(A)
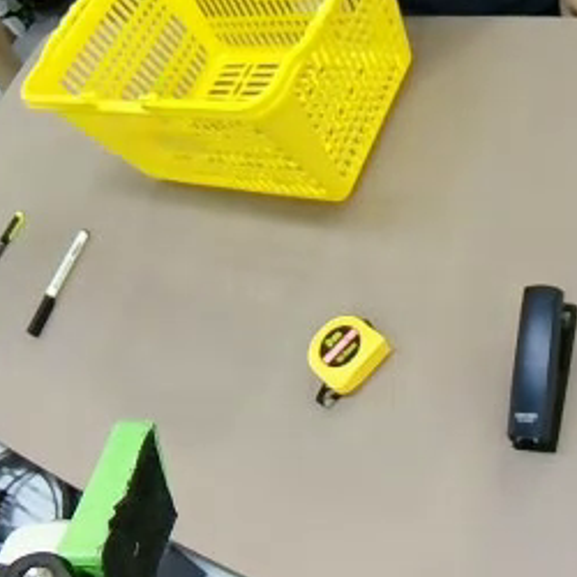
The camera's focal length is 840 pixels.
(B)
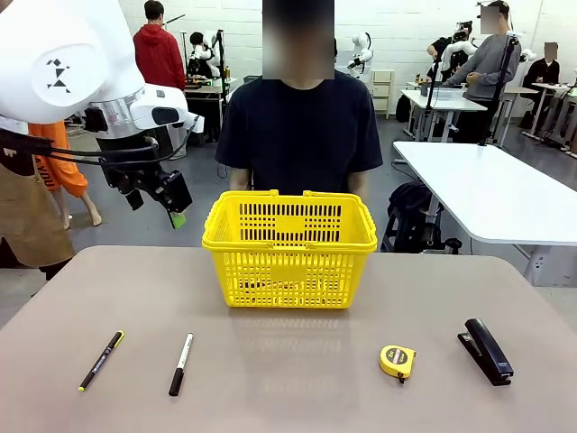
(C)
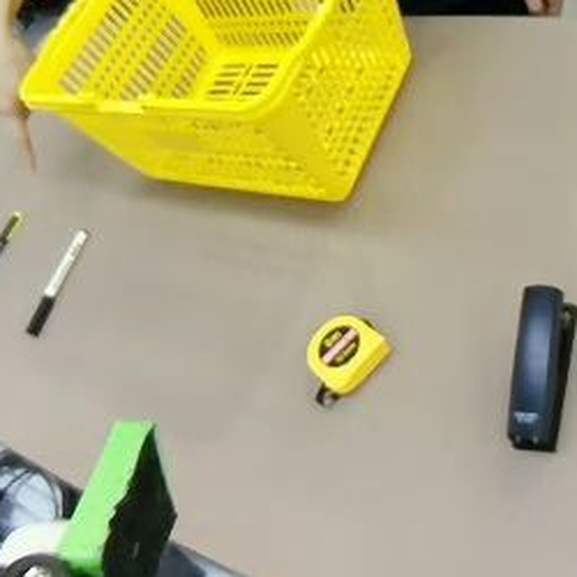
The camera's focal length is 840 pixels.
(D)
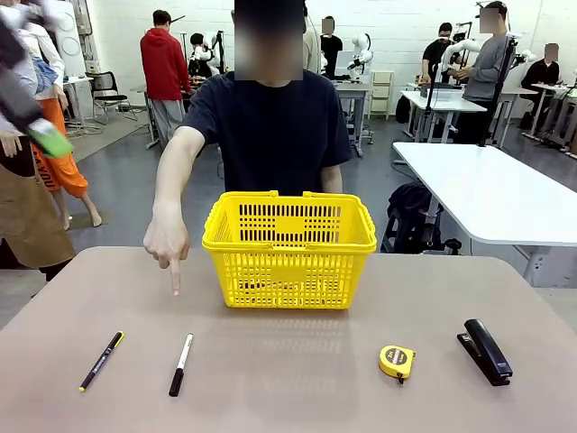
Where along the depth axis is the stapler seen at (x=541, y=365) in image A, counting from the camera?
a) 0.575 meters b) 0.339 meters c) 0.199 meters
a) 0.575 meters
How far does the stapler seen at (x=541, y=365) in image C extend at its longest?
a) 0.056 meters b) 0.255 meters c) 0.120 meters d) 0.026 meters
c) 0.120 meters
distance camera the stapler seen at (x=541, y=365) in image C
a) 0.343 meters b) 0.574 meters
b) 0.574 meters
